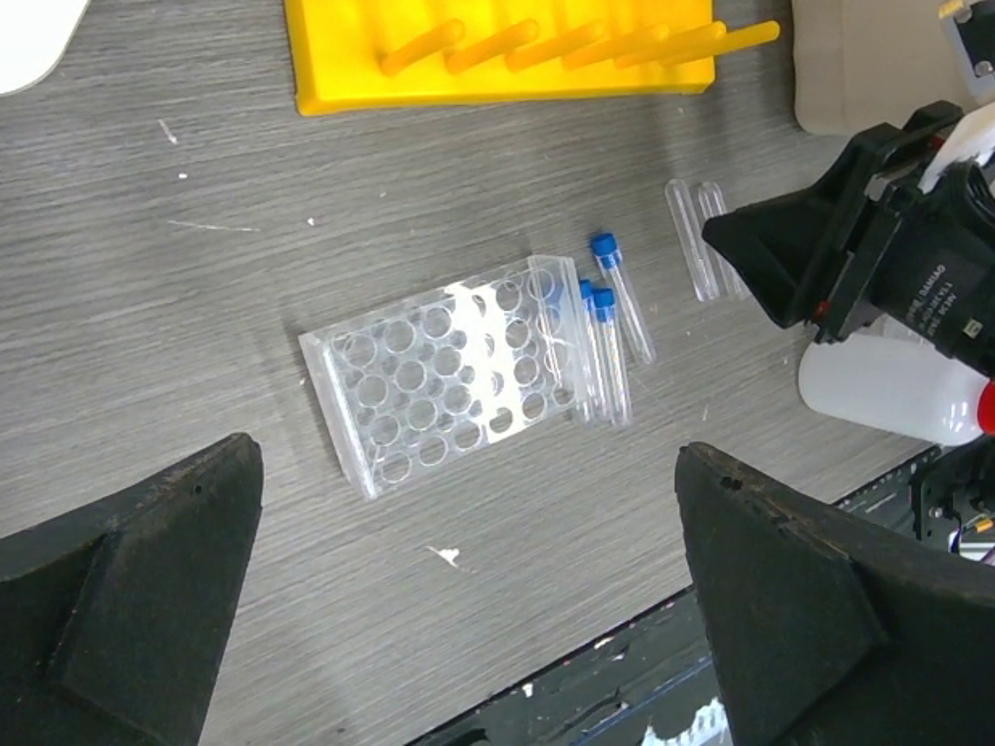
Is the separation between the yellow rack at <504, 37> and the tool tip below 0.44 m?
yes
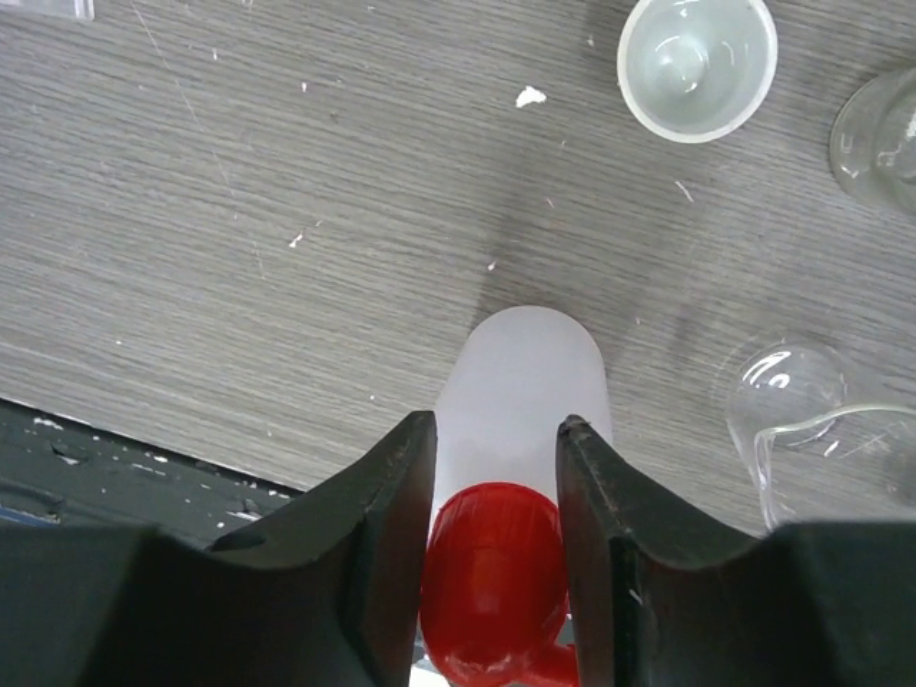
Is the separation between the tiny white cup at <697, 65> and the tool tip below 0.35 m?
yes
